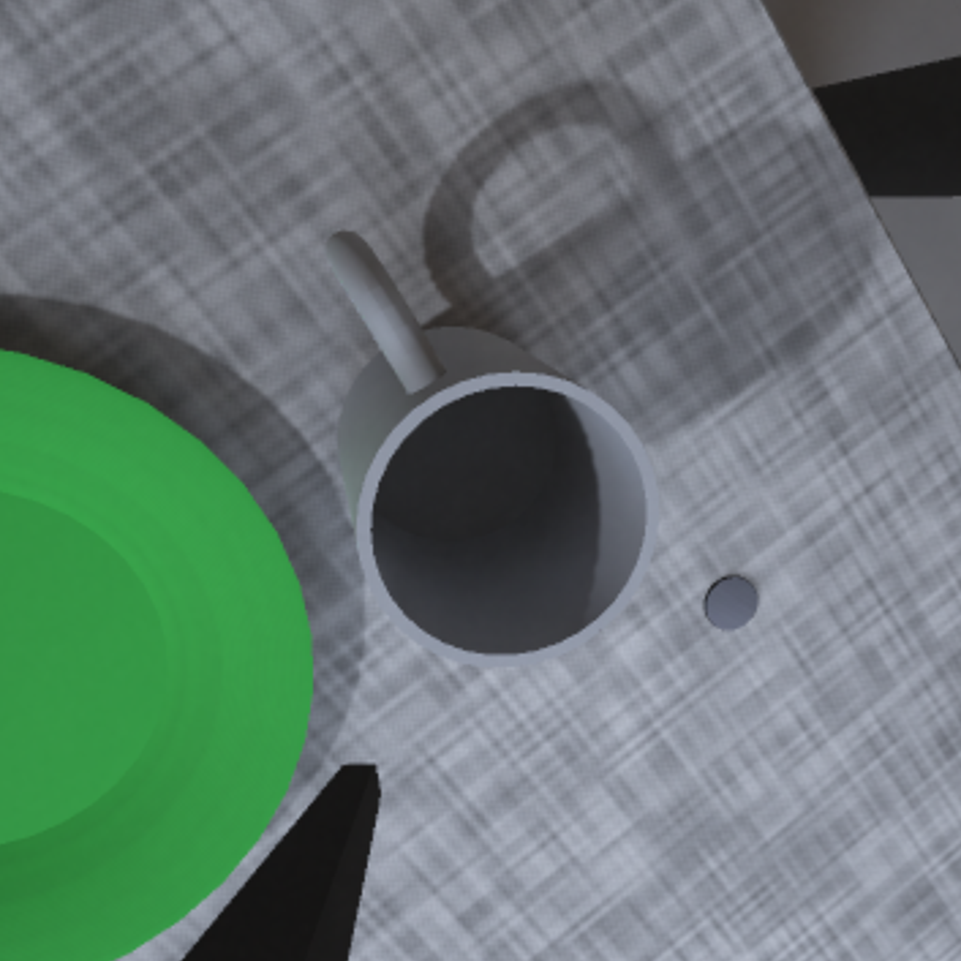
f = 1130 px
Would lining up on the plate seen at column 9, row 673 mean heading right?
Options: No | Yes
No
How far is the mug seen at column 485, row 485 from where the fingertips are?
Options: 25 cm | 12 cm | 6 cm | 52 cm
25 cm
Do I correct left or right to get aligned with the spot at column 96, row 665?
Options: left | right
left
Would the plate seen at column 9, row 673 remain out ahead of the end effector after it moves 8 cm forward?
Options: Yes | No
Yes
